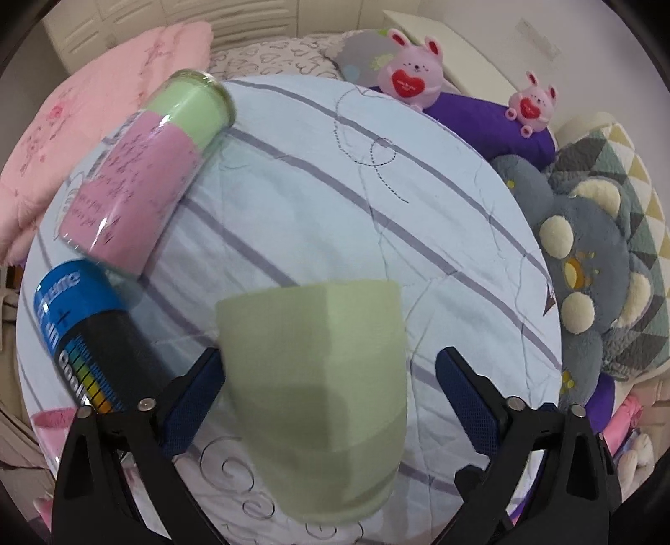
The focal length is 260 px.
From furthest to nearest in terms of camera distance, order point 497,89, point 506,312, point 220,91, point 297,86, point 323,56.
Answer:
point 323,56 > point 497,89 > point 297,86 > point 506,312 > point 220,91

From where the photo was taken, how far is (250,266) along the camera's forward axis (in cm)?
14.8

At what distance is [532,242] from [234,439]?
27.0 cm

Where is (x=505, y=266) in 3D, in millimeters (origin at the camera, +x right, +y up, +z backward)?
(131, 7, -161)

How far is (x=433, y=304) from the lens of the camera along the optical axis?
0.492 ft

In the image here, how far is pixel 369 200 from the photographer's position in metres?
0.163

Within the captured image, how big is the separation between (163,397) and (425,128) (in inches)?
9.81

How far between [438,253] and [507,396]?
0.117 meters

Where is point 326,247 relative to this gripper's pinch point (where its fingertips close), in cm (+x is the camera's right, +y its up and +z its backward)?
(-0.1, 5.2, -2.3)

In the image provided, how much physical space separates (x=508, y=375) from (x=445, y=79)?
921 mm

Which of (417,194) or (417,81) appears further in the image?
(417,81)

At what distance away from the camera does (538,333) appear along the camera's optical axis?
0.151 metres

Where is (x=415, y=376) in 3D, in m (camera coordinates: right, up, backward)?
(0.050, -0.059, -0.139)

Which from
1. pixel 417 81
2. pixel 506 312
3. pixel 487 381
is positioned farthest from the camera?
pixel 417 81

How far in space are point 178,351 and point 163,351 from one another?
12mm

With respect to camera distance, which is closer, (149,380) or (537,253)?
(149,380)

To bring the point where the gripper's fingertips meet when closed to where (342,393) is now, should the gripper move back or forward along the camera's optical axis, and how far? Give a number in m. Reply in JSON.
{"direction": "back", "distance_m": 0.048}

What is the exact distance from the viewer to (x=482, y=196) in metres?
0.174

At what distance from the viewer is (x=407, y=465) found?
0.124 metres

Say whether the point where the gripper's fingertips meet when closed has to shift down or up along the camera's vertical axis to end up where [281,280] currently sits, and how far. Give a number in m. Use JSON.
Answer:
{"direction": "up", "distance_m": 0.032}

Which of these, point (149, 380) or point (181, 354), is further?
point (181, 354)

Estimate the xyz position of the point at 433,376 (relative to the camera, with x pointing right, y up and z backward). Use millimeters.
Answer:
(63, -61, -139)

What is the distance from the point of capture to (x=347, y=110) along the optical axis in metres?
0.183

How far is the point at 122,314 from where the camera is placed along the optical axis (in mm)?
106

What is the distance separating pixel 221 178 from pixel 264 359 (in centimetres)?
13.3

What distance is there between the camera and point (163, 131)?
0.105 m

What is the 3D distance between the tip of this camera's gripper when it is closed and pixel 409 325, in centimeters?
5.0
